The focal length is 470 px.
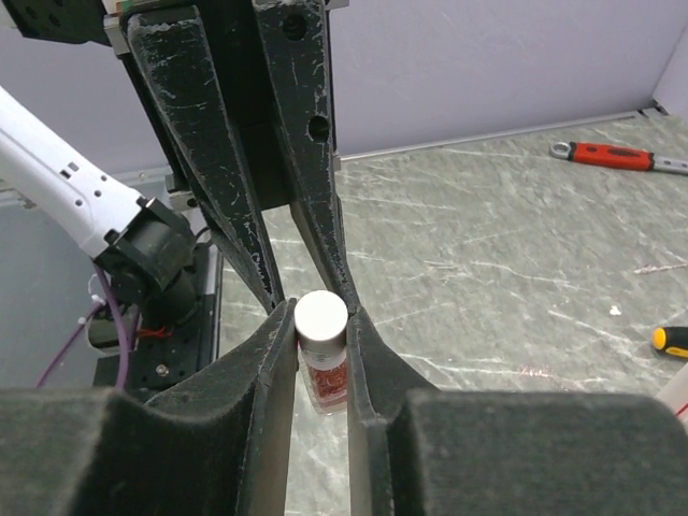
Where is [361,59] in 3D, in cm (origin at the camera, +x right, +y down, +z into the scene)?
(2.5, -28.3, 66.2)

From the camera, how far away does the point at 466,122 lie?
2.510ft

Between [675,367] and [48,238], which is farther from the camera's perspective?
[48,238]

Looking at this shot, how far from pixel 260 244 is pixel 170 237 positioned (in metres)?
0.32

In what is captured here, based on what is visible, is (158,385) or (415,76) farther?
(415,76)

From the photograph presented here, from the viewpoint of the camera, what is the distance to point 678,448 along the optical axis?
0.104ft

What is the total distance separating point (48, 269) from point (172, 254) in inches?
11.12

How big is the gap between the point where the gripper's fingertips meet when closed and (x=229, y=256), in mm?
65

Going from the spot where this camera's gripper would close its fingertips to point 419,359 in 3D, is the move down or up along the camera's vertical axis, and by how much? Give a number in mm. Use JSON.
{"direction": "down", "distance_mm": 88}

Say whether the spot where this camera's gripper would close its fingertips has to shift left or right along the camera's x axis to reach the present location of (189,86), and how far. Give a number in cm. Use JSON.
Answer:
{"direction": "left", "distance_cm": 4.1}

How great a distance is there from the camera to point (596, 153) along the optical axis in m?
0.66

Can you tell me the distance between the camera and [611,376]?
0.46 metres

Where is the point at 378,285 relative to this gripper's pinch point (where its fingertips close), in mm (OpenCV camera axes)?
(48, 14, 406)

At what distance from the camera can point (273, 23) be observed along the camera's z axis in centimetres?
14.0

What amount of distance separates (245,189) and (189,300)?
39.3 centimetres

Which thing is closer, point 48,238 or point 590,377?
point 590,377

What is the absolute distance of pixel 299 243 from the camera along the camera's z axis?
2.010ft

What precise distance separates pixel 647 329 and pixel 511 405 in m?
0.55

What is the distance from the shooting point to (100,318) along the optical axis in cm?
54.2

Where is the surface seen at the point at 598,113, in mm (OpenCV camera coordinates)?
(432, -246, 790)

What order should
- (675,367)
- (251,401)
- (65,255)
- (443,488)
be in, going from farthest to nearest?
(65,255) → (675,367) → (251,401) → (443,488)

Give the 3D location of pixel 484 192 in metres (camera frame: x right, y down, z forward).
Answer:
(0.193, -0.090, 0.643)

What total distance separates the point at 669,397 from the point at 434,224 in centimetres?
32.8

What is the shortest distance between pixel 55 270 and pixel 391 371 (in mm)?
656

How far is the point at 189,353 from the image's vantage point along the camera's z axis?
1.642ft

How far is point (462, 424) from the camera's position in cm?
3.2

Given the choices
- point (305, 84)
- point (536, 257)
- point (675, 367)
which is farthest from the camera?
point (536, 257)
